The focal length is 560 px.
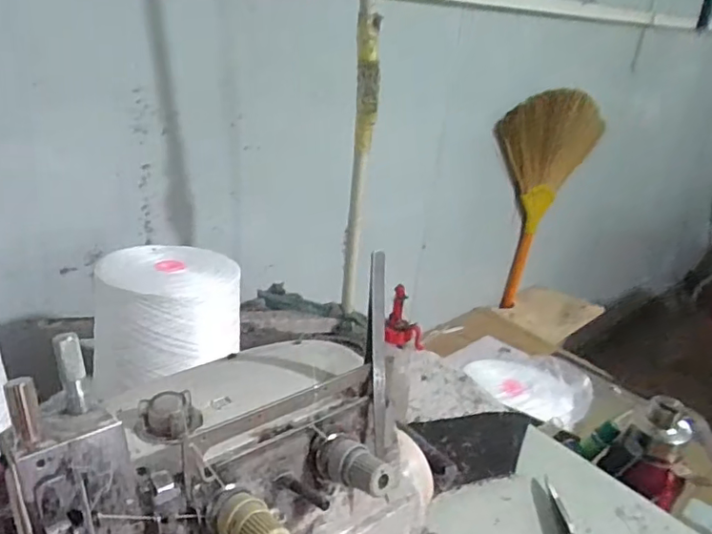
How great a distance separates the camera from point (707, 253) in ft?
6.850

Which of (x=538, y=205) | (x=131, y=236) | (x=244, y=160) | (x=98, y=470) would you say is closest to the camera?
(x=98, y=470)

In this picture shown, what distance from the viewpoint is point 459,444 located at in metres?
0.565

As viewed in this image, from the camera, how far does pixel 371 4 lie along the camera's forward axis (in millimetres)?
543

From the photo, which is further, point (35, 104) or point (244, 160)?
point (244, 160)

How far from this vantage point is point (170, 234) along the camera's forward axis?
0.738 meters

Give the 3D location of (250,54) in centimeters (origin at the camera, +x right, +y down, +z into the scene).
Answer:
(-13.7, -27.4, 71.4)

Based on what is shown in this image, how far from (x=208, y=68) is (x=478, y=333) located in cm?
93.0

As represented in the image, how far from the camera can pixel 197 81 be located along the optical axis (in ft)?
2.289

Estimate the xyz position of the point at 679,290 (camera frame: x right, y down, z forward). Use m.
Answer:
(1.188, 0.086, 2.178)

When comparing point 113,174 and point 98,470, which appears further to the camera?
point 113,174

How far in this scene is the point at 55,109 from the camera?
595 millimetres

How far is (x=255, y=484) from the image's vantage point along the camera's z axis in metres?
0.276

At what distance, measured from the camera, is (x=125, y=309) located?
45.8 centimetres

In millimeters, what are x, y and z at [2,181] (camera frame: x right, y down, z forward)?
(-388, -94, 585)

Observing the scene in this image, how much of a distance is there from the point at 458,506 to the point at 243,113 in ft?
1.780

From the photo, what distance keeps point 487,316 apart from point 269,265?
2.178 feet

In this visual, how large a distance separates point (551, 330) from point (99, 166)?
110.7 cm

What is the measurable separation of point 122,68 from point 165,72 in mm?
51

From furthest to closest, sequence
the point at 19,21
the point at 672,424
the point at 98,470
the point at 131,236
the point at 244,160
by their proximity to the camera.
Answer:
1. the point at 244,160
2. the point at 131,236
3. the point at 672,424
4. the point at 19,21
5. the point at 98,470

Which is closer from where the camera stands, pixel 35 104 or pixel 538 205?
pixel 35 104

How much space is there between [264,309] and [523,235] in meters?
0.841

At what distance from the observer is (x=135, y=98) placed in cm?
64.9
